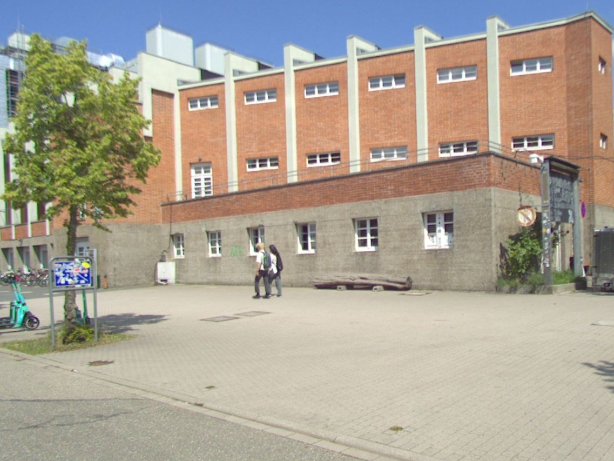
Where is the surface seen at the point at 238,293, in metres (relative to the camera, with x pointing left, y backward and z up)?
(2.67, -21.09, -2.41)

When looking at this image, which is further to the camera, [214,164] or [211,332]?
[214,164]

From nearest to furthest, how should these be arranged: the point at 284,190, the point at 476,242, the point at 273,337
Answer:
the point at 273,337 → the point at 476,242 → the point at 284,190

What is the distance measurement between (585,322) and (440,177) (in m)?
8.17

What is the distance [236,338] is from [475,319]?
491 centimetres

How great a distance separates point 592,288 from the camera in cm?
1745

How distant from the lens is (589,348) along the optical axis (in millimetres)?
7270

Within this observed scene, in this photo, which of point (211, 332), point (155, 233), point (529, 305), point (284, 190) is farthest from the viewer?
point (155, 233)

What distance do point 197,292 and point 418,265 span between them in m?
10.2

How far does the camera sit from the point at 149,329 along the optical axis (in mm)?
11854

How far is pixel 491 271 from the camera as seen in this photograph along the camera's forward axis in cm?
1591

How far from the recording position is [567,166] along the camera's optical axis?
1623 centimetres

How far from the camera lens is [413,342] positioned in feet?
28.0

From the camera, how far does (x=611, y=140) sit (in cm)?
2488

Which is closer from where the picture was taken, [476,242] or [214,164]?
[476,242]

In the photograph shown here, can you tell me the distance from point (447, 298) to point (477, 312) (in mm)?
3738

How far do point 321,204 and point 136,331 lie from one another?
33.9 ft

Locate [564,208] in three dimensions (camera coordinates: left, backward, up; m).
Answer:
(-7.96, -16.33, 0.66)

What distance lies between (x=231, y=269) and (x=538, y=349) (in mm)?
18077

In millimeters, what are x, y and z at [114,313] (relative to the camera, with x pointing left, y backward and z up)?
(5545, -15799, -2347)

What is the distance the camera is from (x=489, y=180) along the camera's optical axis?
52.5 ft

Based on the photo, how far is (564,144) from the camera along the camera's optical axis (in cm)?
2332

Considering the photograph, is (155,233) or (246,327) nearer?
(246,327)
